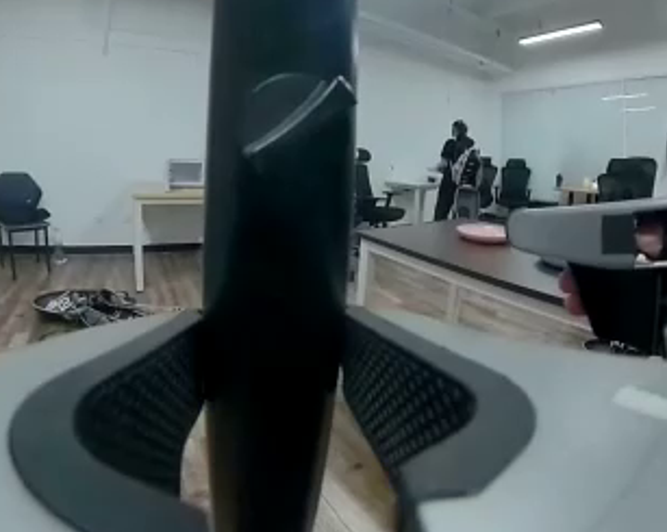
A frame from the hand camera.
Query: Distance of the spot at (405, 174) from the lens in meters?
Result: Roughly 4.92 meters from the viewpoint.
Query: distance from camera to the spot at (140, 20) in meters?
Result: 2.29 meters, roughly.
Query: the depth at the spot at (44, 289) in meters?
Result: I'd say 2.00 meters.
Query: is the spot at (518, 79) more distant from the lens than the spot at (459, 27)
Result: yes
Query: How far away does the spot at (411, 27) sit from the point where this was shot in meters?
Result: Maybe 3.69 meters.
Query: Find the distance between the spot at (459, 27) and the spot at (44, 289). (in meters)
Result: 6.73 meters or so.
